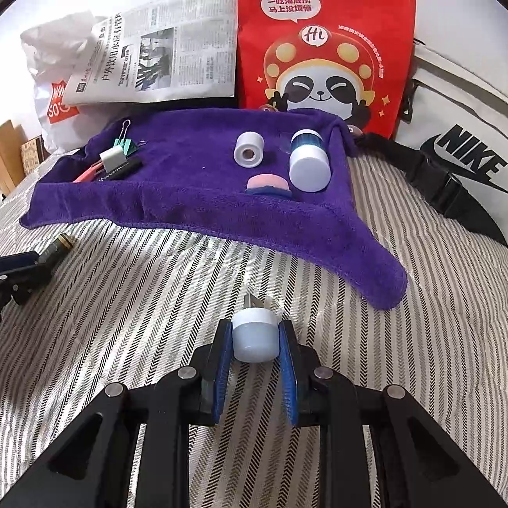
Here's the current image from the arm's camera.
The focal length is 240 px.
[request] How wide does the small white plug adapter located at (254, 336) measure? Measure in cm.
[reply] 2.2 cm
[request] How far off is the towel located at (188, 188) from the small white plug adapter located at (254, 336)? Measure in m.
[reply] 0.104 m
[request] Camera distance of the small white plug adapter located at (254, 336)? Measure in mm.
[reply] 108 mm
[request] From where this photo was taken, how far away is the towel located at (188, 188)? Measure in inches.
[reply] 5.9 in
